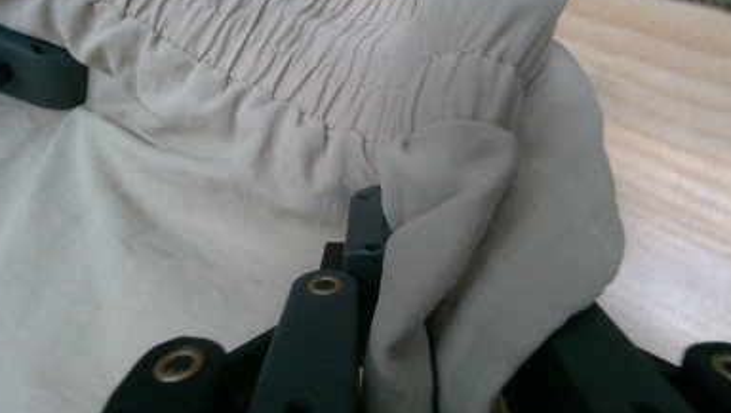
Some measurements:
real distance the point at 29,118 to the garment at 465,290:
0.179 metres.
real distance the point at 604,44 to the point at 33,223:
0.209 metres.
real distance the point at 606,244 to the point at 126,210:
0.140 metres.
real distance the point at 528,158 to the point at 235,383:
0.058 metres.
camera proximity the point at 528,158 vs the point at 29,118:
The point at 528,158.
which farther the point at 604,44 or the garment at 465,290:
The point at 604,44.
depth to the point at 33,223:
0.149 metres.
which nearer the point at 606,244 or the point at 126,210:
The point at 606,244.
